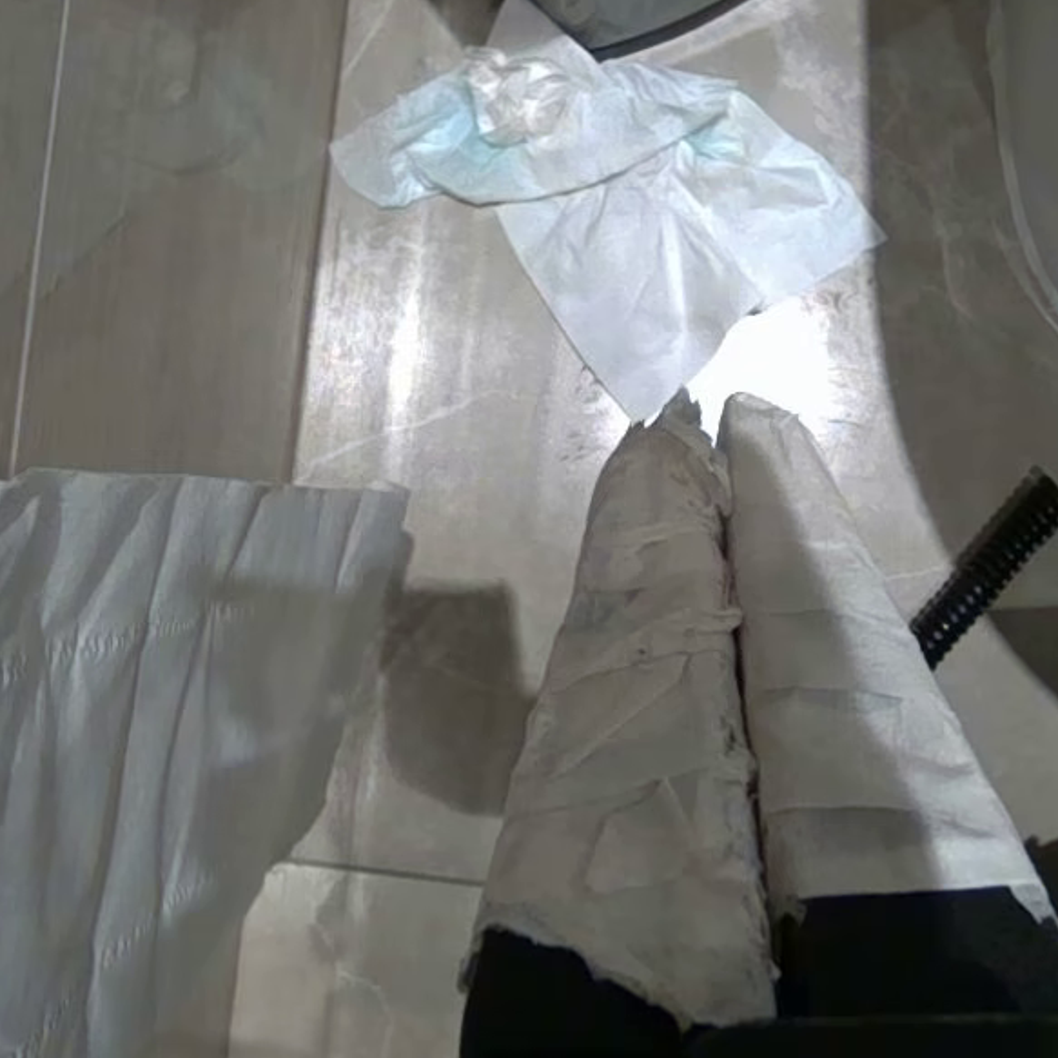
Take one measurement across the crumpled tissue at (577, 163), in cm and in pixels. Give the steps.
True size ≈ 19.7 cm
Opposite edges: (460, 68), (759, 310)
Size in the image = √((759 − 460)² + (310 − 68)²) = 385 px
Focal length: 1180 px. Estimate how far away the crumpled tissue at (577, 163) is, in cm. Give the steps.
Depth = focal length × true size ÷ size in the image = 1180 × 19.7 ÷ 385 = 60.4 cm
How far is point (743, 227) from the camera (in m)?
0.609
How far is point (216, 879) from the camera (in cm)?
21.9
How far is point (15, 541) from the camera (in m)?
0.136
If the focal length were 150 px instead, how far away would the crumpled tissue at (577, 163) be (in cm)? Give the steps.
Depth = focal length × true size ÷ size in the image = 150 × 19.7 ÷ 385 = 7.7 cm
